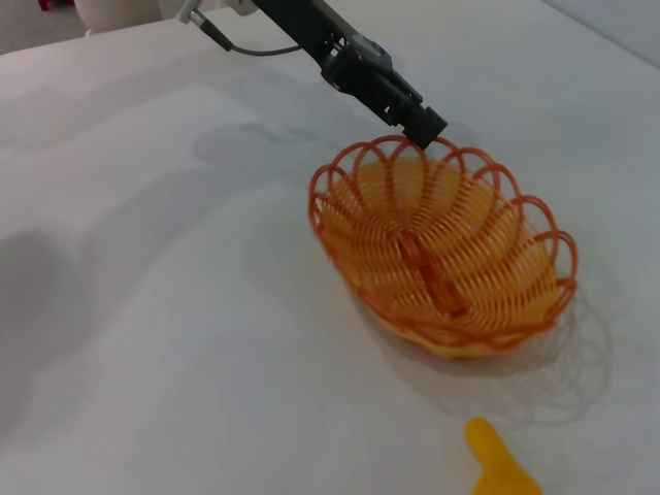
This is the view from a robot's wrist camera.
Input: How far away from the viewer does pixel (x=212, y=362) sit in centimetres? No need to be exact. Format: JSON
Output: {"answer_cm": 34}
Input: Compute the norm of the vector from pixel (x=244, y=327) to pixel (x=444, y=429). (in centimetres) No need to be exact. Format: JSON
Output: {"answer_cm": 13}
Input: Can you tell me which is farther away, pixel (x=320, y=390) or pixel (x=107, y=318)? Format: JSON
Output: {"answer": "pixel (x=107, y=318)"}
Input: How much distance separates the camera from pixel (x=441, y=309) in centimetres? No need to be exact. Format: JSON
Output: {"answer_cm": 35}
